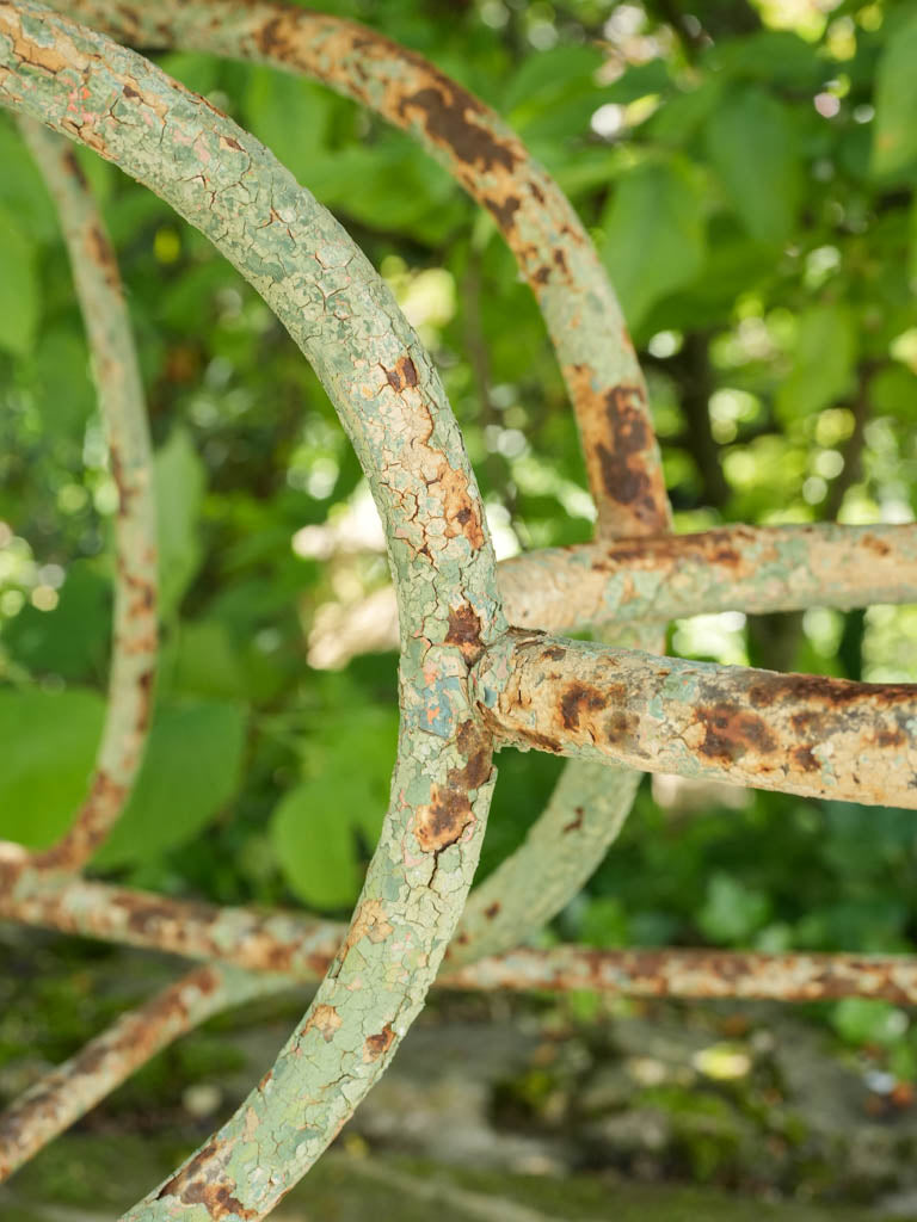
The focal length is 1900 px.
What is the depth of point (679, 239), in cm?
80.0
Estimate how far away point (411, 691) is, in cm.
44.2
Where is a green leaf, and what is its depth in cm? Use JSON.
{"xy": [337, 804], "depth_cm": 89.5}
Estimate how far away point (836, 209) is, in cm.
102.0
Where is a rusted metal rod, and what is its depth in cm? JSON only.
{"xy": [130, 504], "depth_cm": 66.4}
